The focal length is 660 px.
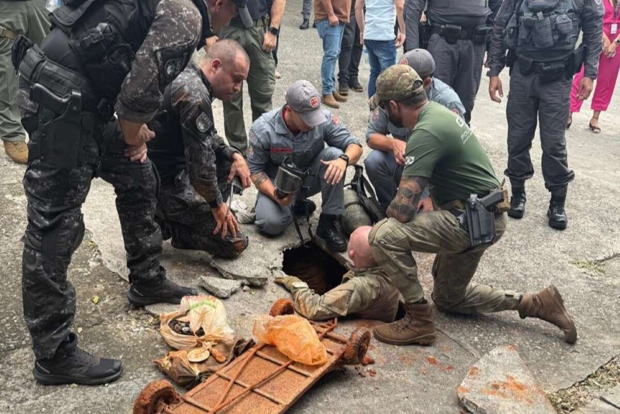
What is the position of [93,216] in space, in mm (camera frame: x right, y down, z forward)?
(-1503, 63, 4543)

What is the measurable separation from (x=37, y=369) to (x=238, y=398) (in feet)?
3.04

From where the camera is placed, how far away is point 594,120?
8109 millimetres

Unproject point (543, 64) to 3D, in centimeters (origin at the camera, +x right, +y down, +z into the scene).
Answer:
(184, -112, 516)

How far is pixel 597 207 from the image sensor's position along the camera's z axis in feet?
19.0

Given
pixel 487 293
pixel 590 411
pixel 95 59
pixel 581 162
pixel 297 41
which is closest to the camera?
pixel 95 59

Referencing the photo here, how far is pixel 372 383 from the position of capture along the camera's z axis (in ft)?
10.6

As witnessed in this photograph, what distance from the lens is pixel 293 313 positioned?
3.65m

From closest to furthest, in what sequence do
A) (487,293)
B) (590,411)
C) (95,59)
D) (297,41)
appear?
(95,59) < (590,411) < (487,293) < (297,41)

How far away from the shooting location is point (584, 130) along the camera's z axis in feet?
26.7

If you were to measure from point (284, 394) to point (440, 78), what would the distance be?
3810mm

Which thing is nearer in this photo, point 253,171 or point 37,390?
point 37,390

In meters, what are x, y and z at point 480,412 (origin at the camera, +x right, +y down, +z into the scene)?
(0.80, 0.96, 3.05)

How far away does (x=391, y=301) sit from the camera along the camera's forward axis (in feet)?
13.1

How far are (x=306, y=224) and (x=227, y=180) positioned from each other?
2.86ft

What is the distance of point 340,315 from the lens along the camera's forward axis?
374 cm

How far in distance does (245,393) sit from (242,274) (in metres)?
1.24

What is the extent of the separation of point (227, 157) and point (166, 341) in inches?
51.3

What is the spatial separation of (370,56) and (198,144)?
13.9 ft

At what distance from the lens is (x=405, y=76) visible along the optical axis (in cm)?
357

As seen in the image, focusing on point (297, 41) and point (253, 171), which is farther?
point (297, 41)

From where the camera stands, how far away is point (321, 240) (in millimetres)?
4746

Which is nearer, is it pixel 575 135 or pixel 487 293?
pixel 487 293
